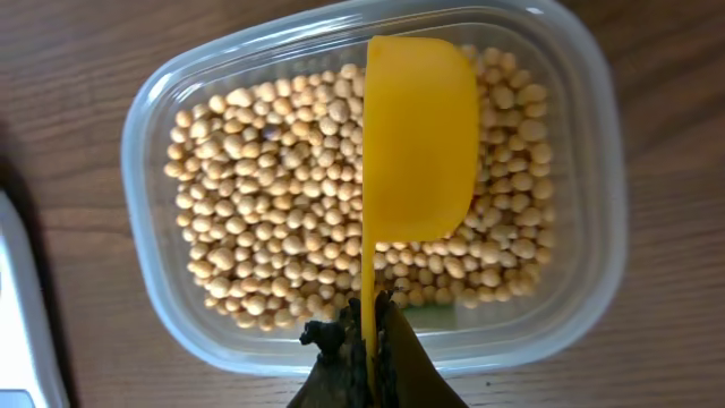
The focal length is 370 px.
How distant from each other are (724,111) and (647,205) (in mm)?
48

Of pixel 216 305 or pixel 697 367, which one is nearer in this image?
pixel 216 305

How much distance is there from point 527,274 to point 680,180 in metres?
0.097

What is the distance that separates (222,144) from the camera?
0.465 ft

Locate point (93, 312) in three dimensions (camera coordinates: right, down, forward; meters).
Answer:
(-0.174, 0.072, 0.238)

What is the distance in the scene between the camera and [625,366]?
17.4cm

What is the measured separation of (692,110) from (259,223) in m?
0.189

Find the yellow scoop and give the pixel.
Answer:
(418, 135)

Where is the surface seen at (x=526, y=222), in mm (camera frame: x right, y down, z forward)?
(58, 7, 127)

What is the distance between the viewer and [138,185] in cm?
13.4

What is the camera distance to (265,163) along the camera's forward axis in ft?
0.463

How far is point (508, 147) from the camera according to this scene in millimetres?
129

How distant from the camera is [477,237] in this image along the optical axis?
137 millimetres

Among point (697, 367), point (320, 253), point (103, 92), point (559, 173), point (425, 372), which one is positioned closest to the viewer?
point (425, 372)

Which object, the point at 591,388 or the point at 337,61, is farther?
the point at 591,388

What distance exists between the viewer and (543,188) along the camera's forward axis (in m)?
0.125

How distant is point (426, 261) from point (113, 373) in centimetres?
23.1

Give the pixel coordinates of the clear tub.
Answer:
(589, 227)

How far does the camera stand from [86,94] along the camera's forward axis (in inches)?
8.63
